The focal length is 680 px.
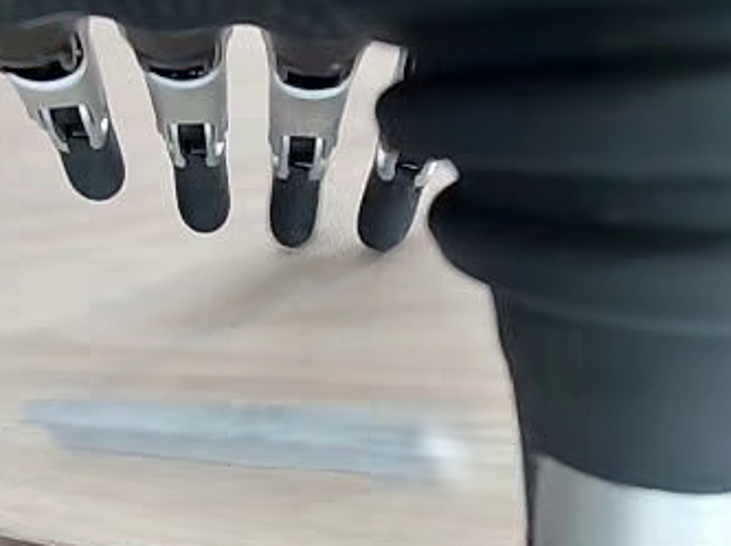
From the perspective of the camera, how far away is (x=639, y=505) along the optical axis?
0.219 ft

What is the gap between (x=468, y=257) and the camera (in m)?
0.07

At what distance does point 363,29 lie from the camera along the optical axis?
0.07 metres

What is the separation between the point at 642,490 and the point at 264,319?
0.485 ft

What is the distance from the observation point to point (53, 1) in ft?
0.27

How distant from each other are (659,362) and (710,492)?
14 millimetres

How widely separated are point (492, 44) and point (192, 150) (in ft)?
0.40

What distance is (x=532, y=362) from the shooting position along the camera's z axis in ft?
0.23

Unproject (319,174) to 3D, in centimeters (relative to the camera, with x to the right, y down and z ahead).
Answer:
(-1.1, -2.3, 17.4)

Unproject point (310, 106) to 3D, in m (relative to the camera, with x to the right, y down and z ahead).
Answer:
(-0.012, -0.034, 0.151)

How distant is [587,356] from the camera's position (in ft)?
0.21

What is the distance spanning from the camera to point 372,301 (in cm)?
19.5

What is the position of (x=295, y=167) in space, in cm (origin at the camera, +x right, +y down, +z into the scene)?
(-1.7, -2.5, 17.0)

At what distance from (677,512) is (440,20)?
48 mm

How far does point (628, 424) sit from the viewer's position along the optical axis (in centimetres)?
6.4

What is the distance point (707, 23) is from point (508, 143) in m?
0.01

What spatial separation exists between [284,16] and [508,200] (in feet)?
0.11

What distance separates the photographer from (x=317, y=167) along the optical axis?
17.2 centimetres
